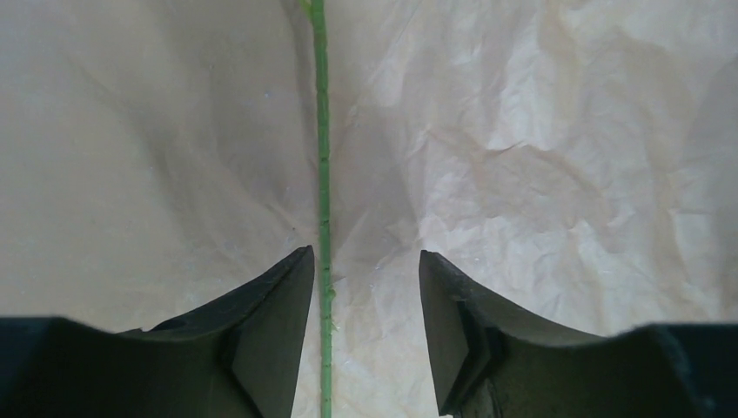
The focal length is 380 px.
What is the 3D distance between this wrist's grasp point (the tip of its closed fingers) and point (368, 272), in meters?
0.024

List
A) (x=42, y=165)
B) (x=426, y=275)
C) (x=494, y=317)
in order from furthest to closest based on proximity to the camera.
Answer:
1. (x=42, y=165)
2. (x=426, y=275)
3. (x=494, y=317)

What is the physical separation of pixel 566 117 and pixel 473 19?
2.28 inches

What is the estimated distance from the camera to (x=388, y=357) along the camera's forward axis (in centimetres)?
18.7

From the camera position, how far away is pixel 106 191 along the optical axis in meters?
0.154

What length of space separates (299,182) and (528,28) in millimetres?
114

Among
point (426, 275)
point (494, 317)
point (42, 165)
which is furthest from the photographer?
point (42, 165)

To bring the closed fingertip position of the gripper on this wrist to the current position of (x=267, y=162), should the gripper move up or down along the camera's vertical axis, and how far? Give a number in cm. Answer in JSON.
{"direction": "up", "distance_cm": 4.0}

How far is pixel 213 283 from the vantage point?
16.9cm

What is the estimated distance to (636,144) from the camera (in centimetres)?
16.5

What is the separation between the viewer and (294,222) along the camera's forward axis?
164 millimetres

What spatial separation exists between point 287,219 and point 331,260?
27mm

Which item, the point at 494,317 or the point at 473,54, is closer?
the point at 494,317

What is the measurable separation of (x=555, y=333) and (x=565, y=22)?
14.0 centimetres

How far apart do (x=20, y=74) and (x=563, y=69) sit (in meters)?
0.216

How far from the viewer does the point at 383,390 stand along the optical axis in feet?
0.635

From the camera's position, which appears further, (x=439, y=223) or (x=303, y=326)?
(x=439, y=223)

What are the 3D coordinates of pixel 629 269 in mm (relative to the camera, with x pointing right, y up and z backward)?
(120, -27, -172)

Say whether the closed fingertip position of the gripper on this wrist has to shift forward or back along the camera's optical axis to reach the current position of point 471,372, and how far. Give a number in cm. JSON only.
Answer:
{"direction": "back", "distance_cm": 7.6}

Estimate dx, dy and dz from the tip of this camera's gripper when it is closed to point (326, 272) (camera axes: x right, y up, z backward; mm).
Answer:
(-18, -9, -22)

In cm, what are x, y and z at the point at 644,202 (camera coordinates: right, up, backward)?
(12.4, 0.4, -16.8)

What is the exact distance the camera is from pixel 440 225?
16.7 cm

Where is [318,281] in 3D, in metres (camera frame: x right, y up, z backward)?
(-0.024, -0.032, -0.172)

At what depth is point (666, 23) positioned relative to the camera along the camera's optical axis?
6.18 inches

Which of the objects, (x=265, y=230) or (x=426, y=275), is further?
(x=265, y=230)

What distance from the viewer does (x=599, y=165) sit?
0.165 metres

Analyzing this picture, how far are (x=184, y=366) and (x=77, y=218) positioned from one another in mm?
147
